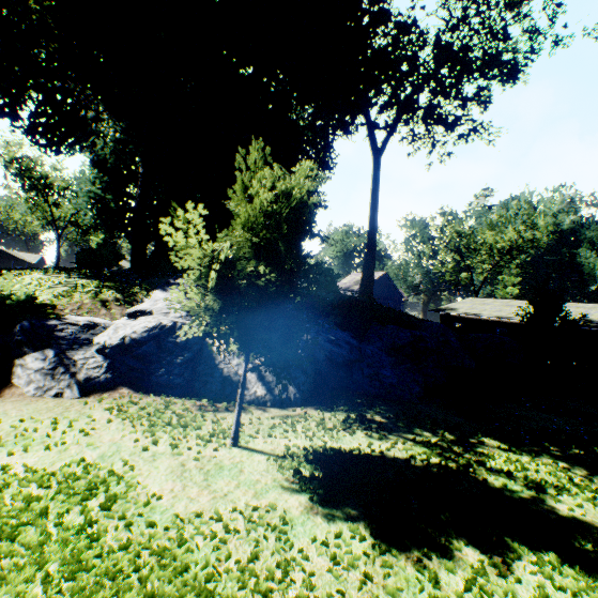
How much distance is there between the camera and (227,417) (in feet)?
23.7

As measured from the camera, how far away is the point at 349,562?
346 centimetres

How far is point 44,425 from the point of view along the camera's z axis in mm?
5886

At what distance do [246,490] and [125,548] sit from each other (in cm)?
159

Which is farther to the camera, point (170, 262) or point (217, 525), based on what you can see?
point (170, 262)

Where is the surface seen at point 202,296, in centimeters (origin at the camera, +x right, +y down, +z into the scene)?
(-147, -3, 531)

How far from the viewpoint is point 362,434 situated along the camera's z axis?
716 centimetres

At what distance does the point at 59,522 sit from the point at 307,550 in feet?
8.46

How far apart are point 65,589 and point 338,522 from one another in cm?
274

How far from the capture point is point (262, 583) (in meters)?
3.08

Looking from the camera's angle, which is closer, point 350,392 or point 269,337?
point 269,337

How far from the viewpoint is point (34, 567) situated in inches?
119

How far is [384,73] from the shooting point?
21.0m

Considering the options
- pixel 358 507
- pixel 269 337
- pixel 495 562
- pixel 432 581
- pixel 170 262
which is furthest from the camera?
pixel 170 262

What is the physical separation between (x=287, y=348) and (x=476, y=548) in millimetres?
3586

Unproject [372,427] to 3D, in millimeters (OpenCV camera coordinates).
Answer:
(1692, 2928, 7710)

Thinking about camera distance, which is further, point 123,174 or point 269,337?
point 123,174

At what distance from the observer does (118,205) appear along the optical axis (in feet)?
116

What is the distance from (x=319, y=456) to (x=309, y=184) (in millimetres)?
4405

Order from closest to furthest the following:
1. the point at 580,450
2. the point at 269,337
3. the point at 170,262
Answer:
the point at 269,337 < the point at 580,450 < the point at 170,262

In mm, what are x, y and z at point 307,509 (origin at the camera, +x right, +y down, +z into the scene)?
(115, 2688, 4332)

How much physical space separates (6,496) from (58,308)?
6570 millimetres

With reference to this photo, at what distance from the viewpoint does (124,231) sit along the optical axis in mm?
35898
